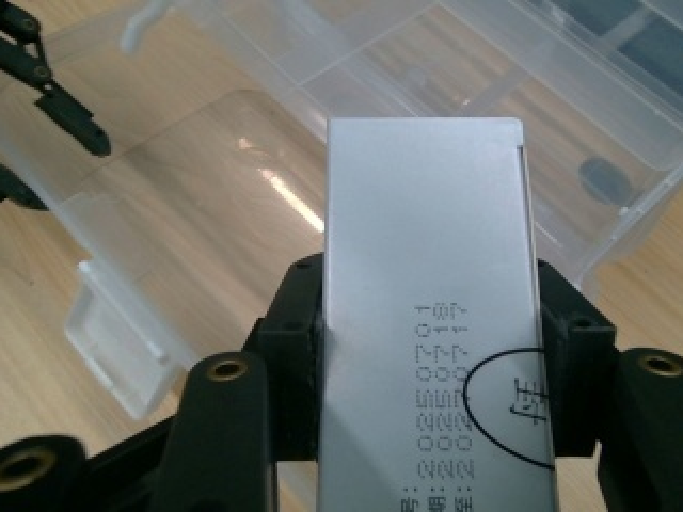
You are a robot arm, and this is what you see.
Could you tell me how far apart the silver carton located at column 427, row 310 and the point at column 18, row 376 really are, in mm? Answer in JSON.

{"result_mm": 311}

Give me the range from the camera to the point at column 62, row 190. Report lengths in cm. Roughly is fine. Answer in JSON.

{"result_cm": 35}

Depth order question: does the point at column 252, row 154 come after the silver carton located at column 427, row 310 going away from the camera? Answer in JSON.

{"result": true}

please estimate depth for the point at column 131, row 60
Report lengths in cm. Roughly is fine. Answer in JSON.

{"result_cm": 41}

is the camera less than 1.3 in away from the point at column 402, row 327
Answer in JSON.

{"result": false}

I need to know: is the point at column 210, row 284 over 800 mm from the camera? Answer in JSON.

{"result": false}

